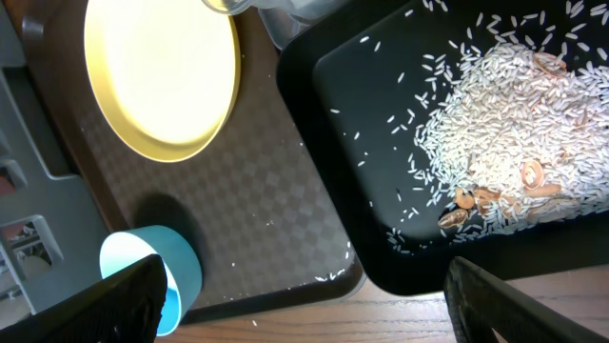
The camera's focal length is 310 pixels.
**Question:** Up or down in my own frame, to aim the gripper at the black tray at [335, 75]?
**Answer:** up

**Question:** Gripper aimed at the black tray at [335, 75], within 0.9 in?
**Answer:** no

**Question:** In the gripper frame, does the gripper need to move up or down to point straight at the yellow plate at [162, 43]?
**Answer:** up

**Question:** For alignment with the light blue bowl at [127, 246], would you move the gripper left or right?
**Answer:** left

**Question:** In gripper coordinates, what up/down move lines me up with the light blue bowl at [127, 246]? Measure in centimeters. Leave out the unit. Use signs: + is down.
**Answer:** 13.5

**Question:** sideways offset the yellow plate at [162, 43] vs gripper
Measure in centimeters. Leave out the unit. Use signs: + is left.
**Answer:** 13.4

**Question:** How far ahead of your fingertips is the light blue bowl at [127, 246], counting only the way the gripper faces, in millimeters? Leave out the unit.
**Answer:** 187

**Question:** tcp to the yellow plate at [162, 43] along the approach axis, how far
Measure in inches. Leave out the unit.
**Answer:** 9.5

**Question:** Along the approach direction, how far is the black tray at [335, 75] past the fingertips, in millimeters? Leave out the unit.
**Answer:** 168

